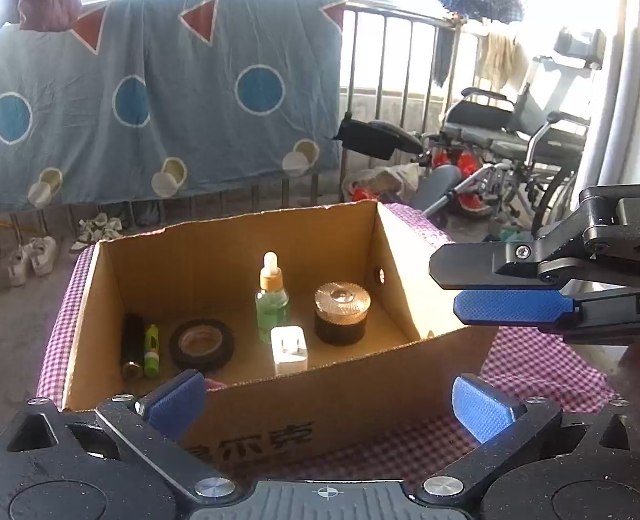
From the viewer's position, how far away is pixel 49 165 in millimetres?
1208

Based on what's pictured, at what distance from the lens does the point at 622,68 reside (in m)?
0.730

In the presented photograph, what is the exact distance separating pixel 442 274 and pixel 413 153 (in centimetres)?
136.6

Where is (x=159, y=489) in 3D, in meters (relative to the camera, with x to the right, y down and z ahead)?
(-0.029, 0.040, 0.055)

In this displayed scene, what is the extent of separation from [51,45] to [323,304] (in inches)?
57.08

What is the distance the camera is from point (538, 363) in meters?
0.351

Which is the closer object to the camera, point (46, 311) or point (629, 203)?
point (629, 203)

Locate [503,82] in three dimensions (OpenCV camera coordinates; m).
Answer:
(0.956, -0.955, 1.730)

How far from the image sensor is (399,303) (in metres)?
0.383

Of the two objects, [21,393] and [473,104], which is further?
[473,104]

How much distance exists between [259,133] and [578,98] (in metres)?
1.294

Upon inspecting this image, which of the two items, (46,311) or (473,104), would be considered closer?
(46,311)

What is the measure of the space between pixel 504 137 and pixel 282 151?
0.881m

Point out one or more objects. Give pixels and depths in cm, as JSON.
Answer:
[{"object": "metal railing", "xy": [382, 73], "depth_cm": 156.2}, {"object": "blue sheet", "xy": [148, 100], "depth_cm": 126.1}, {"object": "dropper bottle", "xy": [272, 296], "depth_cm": 33.9}, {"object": "wheelchair", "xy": [509, 151], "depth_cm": 111.4}, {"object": "cardboard box", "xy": [344, 399], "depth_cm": 22.8}]

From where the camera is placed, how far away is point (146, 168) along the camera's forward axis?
138.2 cm

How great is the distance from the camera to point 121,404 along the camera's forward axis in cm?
8.5

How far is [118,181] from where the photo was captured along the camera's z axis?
135.8 centimetres

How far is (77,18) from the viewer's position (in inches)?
35.34
